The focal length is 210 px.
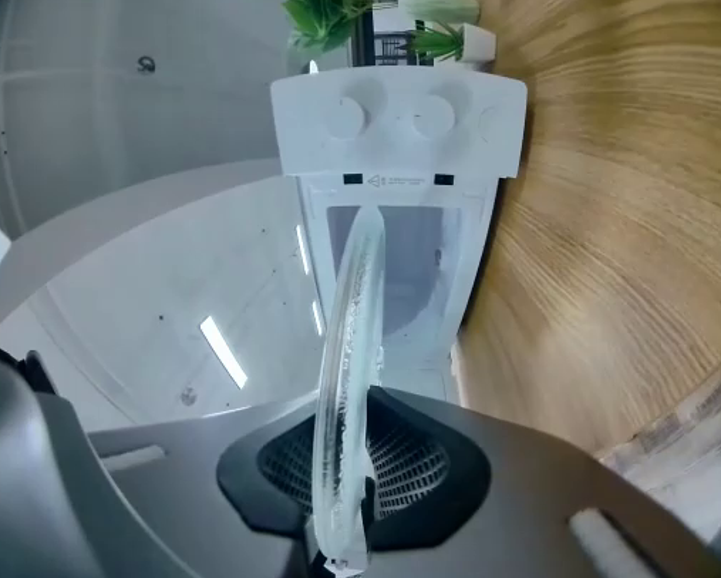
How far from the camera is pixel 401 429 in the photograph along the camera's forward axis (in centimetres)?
7.8

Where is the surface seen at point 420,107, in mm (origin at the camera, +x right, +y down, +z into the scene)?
(49, -153, 144)

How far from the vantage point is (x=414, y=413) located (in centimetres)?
7.7

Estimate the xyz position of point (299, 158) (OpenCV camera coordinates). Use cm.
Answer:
(-6.1, -12.8, 18.9)

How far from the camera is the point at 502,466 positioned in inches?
1.71

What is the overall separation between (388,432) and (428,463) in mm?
23

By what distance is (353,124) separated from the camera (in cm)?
16.2

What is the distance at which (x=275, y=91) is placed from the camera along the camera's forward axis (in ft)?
0.479

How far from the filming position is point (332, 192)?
0.752 feet

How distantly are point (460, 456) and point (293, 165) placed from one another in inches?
9.67

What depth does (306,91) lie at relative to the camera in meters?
0.146

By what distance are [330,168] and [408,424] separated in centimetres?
21.5

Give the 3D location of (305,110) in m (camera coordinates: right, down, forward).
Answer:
(-0.051, -0.160, 0.157)

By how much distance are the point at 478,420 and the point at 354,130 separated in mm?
220

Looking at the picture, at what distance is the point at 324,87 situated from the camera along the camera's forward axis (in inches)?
5.61

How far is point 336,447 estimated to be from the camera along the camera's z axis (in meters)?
0.080
